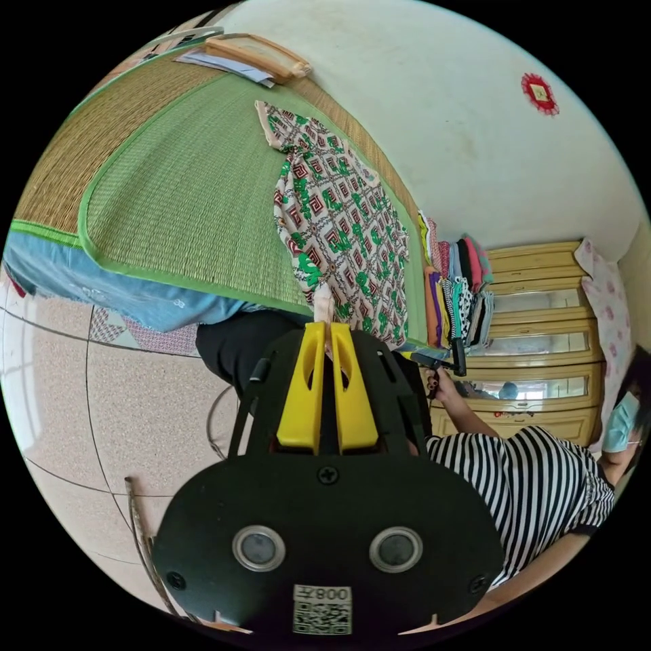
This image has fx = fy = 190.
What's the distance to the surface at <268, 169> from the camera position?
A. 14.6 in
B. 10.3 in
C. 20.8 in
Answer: B. 10.3 in
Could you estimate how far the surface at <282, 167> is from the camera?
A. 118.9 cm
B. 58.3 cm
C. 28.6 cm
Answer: C. 28.6 cm
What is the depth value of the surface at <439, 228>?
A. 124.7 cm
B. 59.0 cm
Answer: A. 124.7 cm
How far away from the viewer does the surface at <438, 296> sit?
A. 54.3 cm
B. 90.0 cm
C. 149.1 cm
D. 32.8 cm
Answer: B. 90.0 cm
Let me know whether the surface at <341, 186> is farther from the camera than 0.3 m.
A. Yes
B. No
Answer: A. Yes
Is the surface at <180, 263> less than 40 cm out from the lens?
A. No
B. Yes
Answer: B. Yes
